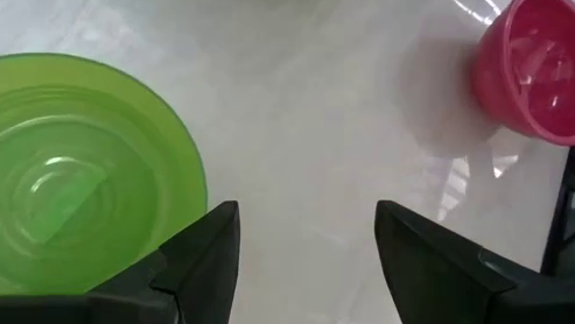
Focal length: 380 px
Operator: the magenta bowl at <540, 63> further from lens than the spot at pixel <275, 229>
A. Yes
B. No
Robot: A
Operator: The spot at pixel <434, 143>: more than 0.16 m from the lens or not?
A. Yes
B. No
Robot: A
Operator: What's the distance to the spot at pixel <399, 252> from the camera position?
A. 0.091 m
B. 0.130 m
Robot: A
